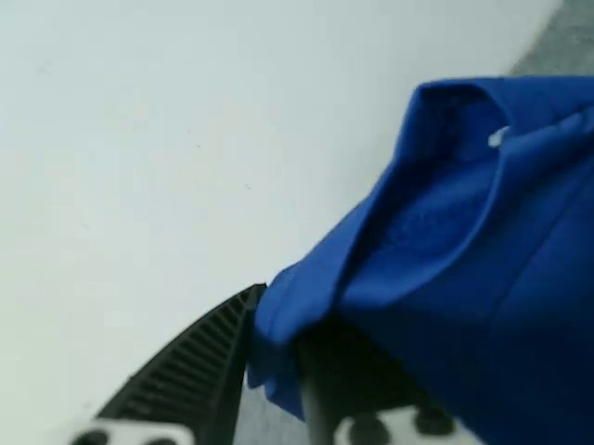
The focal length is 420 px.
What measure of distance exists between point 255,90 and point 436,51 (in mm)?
158

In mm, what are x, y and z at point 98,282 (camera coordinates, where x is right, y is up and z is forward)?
(-189, -64, 422)

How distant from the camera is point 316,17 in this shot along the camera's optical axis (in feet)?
1.230

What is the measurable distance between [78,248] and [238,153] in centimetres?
18.9

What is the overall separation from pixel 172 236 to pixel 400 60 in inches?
10.26

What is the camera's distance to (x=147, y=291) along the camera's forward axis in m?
0.409

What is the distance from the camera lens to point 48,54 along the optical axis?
0.409 m

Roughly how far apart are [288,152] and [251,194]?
0.166 feet

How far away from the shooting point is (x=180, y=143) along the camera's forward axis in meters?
0.402

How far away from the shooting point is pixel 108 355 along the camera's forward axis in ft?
1.368

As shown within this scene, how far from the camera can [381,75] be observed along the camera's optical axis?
36.4cm

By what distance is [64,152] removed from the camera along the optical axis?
16.44 inches

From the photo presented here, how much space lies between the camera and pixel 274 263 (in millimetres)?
355

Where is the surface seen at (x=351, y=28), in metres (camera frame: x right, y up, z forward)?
(0.054, 0.166, 0.371)

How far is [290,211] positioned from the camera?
1.208 feet

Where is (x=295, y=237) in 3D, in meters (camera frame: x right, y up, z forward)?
(0.006, -0.017, 0.354)

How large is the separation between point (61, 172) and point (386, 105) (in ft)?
1.040

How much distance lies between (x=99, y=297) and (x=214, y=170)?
6.82 inches
